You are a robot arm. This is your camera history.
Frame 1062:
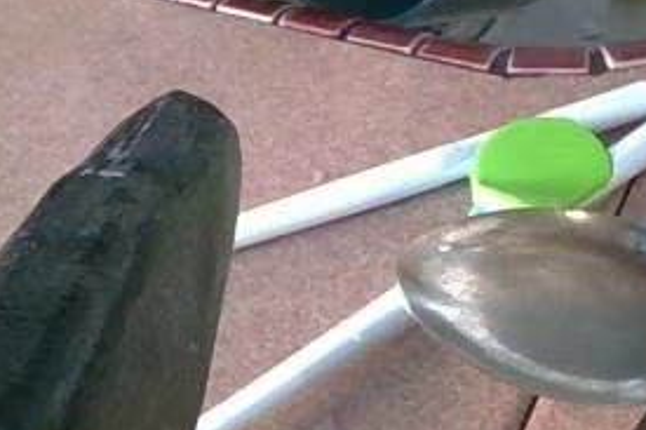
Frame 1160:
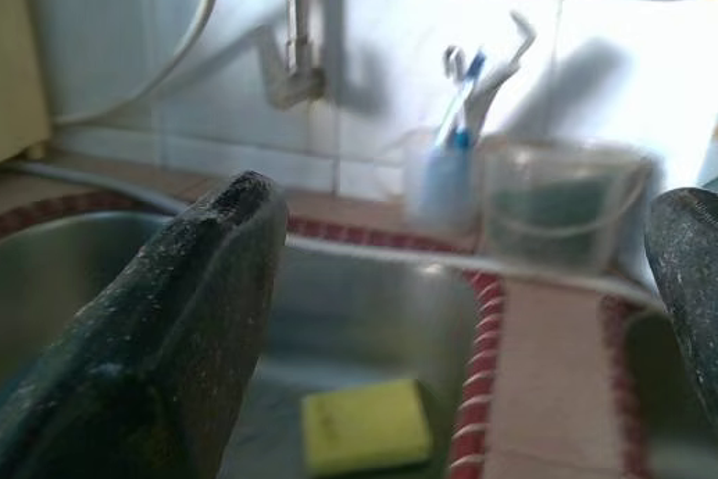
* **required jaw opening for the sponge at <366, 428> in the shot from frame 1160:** 6.6 centimetres
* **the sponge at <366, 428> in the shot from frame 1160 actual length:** 9.7 centimetres
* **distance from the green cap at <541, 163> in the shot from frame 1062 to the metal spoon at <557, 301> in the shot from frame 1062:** 3.1 centimetres
